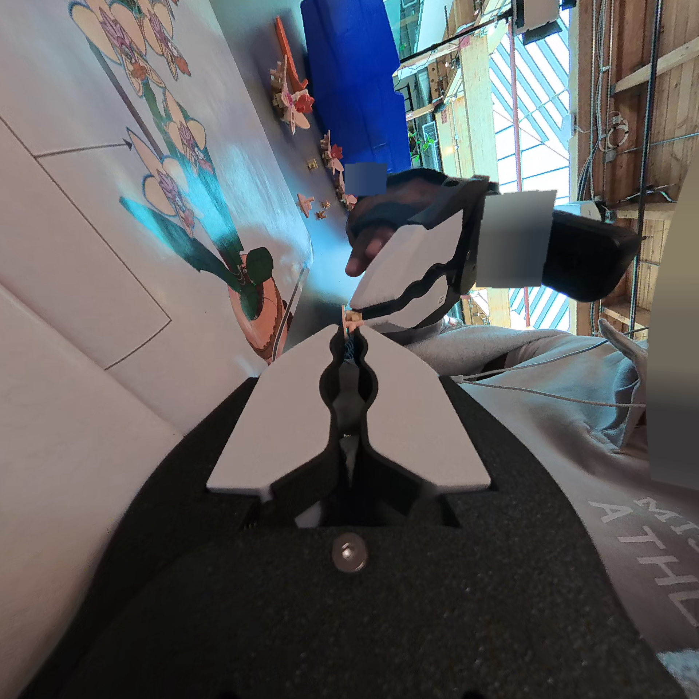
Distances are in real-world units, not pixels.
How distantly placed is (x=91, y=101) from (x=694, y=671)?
300 mm

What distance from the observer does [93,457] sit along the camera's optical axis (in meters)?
0.06

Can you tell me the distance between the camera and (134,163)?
0.285ft

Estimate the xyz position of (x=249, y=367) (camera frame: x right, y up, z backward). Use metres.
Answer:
(-0.041, -0.007, -0.121)

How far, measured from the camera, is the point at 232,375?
110 millimetres

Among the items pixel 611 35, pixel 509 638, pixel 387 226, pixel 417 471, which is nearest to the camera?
pixel 509 638

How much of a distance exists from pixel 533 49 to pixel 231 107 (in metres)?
6.64

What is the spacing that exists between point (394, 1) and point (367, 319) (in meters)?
7.38

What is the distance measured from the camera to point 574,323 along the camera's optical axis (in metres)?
4.29

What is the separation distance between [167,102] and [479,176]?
0.533 ft

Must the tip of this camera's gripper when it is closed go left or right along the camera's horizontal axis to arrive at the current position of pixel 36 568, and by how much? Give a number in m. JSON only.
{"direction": "left", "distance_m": 0.052}

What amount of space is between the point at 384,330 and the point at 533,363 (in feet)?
0.79

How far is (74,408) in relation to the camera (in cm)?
5.9

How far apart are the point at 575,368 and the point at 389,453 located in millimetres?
311

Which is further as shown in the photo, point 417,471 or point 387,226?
point 387,226

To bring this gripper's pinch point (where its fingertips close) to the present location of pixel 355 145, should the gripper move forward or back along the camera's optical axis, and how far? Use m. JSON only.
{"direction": "forward", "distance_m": 0.263}

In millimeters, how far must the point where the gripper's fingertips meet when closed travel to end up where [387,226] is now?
73

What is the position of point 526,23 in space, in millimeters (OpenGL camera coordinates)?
(924, 1701, -1530)

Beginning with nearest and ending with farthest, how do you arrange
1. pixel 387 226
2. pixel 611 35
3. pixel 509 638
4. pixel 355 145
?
pixel 509 638
pixel 387 226
pixel 355 145
pixel 611 35

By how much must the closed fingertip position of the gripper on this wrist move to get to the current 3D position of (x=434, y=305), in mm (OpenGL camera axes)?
(58, 21, -56)

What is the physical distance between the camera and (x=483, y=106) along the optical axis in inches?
195.78

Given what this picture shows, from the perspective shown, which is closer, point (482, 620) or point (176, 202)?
point (482, 620)

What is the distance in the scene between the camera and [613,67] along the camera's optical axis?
3046 millimetres

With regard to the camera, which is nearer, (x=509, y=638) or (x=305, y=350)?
(x=509, y=638)

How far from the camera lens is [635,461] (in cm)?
20.7

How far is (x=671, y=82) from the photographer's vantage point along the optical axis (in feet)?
8.99

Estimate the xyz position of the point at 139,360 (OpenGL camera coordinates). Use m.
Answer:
(-0.054, -0.003, -0.075)
